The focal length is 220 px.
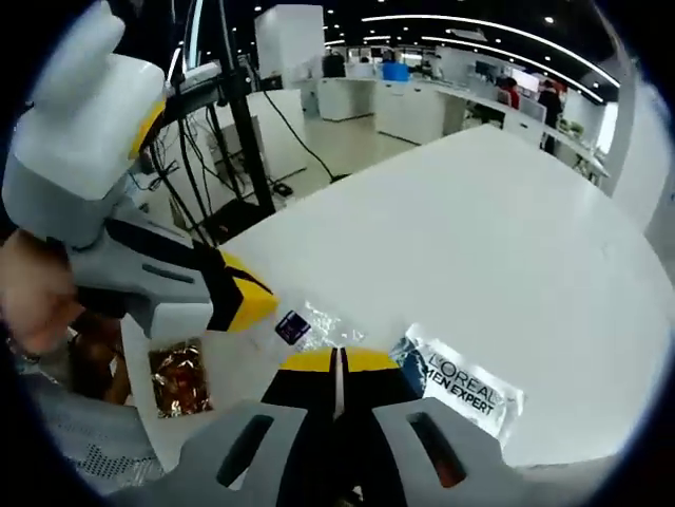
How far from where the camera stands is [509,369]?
115 mm

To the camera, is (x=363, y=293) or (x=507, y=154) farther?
(x=507, y=154)

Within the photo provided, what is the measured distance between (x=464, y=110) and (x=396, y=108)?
3.715ft

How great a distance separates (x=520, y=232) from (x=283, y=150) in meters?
1.90

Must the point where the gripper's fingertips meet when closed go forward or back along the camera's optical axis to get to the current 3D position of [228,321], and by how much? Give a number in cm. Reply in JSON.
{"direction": "back", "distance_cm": 2.7}

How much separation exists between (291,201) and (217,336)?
1.50 meters

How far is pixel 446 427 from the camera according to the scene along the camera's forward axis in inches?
1.67

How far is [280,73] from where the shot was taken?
8.908 feet

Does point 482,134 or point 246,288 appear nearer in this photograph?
point 246,288

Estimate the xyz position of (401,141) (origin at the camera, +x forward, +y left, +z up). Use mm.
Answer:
(2404, -742, 1312)

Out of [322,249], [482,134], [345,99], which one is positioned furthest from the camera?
[345,99]

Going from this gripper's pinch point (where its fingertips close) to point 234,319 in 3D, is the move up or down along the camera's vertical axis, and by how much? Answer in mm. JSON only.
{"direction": "up", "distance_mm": 18}

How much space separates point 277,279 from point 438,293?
0.456 feet

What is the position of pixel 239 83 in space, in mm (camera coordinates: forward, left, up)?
(296, 184, 305)

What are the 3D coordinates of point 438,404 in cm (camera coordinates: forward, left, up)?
(5.3, -3.1, -4.9)

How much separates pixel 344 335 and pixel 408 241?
0.373 ft

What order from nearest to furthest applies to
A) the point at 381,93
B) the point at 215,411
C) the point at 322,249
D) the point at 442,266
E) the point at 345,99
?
the point at 215,411 < the point at 442,266 < the point at 322,249 < the point at 381,93 < the point at 345,99

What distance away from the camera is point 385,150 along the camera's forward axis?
217.4 cm

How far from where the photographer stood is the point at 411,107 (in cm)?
204.5

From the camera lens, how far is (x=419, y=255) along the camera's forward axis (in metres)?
0.20

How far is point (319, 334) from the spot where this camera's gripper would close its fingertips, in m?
0.04

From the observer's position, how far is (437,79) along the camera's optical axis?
10.445ft

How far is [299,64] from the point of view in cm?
268.0

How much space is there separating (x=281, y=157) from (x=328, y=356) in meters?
1.95

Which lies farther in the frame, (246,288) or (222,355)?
(222,355)

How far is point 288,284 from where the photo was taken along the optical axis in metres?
0.19

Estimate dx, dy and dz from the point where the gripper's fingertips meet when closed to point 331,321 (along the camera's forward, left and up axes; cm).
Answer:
(3.4, 1.8, 0.1)
